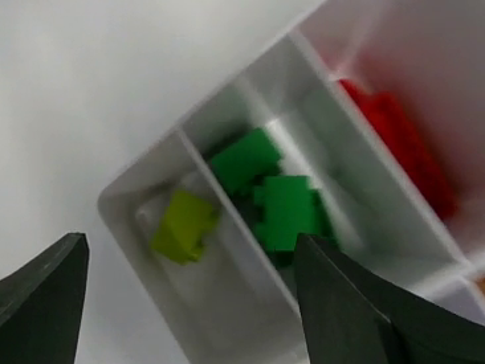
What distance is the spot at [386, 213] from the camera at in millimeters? 211 millimeters.
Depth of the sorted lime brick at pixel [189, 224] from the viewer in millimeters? 252 millimeters.
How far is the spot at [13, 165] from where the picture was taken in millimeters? 283 millimeters.
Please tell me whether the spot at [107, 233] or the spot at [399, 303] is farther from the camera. The spot at [107, 233].
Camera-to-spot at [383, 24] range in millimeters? 212 millimeters.
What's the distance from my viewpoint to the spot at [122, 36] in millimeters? 292 millimeters.
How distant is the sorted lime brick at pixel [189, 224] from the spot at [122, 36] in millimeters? 119 millimeters.
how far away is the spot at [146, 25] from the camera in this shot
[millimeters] 293 millimeters.
